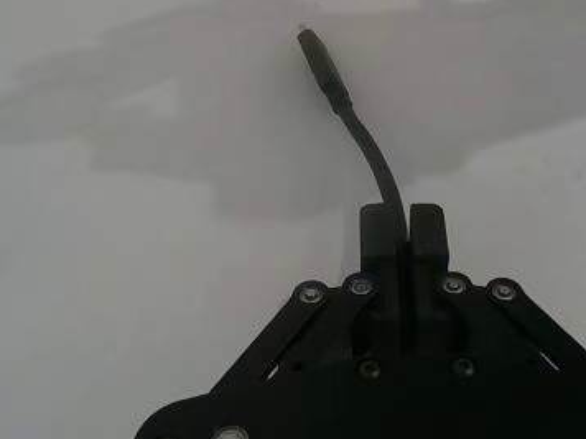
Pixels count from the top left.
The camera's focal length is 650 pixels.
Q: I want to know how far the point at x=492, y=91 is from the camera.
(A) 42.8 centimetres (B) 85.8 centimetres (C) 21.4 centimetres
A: (C) 21.4 centimetres
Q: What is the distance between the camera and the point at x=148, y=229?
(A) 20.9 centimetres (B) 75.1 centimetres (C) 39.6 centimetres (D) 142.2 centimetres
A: (A) 20.9 centimetres
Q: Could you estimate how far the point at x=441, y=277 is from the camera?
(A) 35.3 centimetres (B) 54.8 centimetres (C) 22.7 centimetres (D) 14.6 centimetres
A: (D) 14.6 centimetres
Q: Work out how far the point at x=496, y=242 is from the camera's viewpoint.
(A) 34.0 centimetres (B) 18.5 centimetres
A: (B) 18.5 centimetres
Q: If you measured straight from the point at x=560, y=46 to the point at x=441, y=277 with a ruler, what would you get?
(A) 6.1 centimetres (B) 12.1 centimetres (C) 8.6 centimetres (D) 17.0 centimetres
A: (B) 12.1 centimetres
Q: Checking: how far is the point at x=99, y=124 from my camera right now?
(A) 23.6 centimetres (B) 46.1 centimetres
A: (A) 23.6 centimetres
